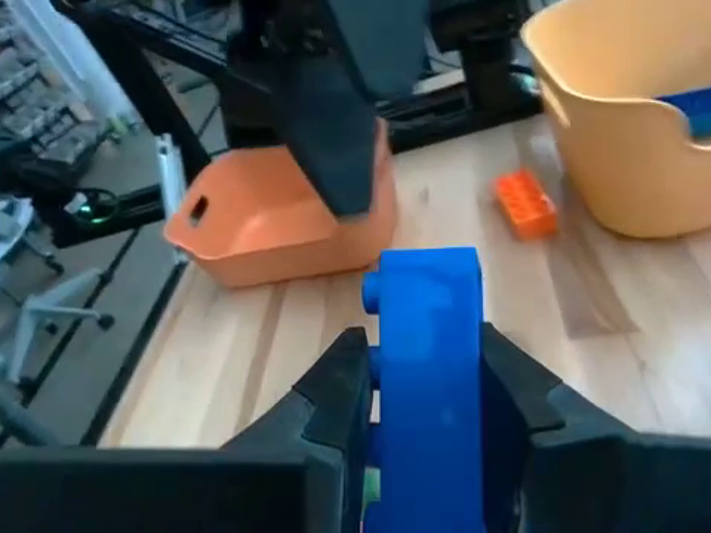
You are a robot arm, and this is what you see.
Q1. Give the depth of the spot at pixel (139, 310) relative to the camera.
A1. Around 2.101 metres.

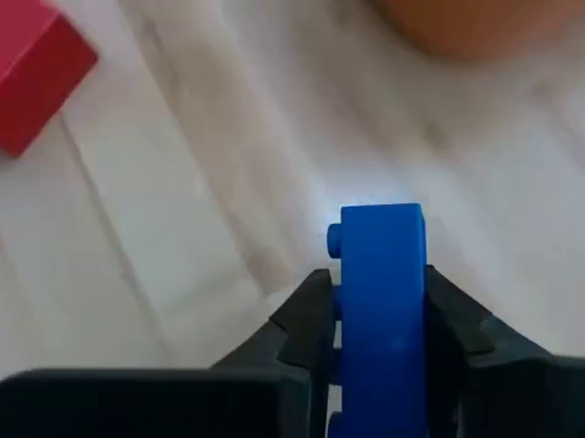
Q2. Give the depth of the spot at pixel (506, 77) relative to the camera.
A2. Around 0.186 metres.

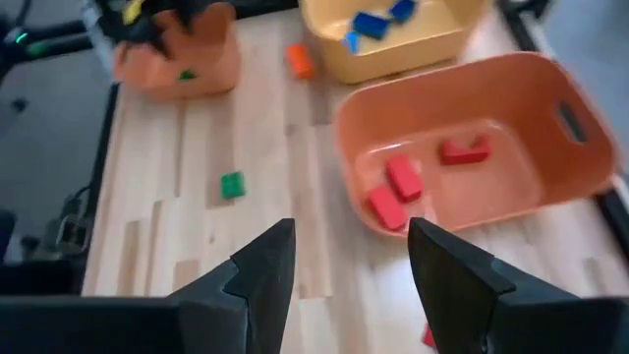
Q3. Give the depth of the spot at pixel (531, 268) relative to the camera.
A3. Around 0.390 metres.

